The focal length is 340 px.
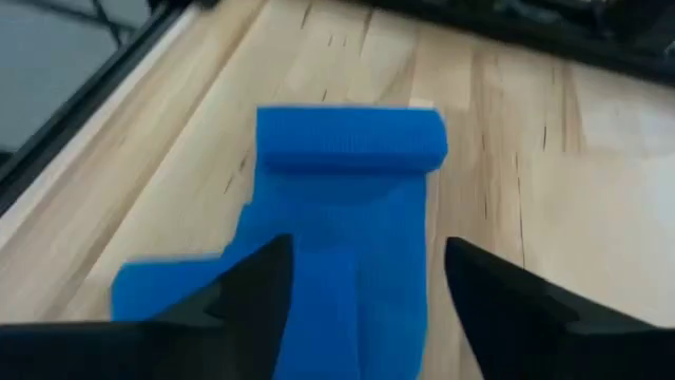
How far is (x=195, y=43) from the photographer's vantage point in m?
0.243

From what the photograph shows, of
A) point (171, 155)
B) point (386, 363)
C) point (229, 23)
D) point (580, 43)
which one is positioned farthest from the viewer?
point (580, 43)

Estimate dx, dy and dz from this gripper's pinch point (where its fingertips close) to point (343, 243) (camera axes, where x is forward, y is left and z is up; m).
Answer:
(0.058, 0.009, -0.007)

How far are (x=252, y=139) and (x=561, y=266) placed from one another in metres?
0.192

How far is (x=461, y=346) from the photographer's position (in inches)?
6.32

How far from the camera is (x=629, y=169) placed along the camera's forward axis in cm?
23.5

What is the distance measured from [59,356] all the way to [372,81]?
0.781 feet

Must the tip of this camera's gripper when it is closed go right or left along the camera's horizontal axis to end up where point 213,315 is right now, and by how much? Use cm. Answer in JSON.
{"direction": "left", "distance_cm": 3.2}

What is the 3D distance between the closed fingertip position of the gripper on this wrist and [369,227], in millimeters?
64

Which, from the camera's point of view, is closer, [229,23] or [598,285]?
[598,285]

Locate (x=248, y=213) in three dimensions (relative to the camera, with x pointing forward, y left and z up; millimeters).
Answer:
(175, 47, -12)

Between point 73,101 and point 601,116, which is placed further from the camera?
point 601,116

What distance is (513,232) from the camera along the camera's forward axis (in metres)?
0.197

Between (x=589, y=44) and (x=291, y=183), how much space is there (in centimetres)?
27.9

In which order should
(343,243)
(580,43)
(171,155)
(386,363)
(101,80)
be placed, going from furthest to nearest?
(580,43) > (101,80) > (171,155) > (343,243) > (386,363)

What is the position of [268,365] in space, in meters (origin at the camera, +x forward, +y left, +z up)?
(0.081, 0.017, -0.042)

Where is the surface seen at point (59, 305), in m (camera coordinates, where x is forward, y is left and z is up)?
(0.147, 0.122, -0.050)

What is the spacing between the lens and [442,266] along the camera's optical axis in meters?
0.180

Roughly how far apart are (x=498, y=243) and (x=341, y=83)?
0.478 ft

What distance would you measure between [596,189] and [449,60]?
0.458 ft

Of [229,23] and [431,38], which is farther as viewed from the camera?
[431,38]

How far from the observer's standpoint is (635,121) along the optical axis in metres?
0.263

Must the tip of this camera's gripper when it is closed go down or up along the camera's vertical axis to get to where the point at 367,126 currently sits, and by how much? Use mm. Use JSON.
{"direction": "up", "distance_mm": 54}

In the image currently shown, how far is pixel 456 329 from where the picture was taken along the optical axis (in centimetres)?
16.4

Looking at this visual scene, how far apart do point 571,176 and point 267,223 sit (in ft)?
0.653

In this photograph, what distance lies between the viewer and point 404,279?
0.165 meters

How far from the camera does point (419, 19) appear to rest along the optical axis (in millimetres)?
293
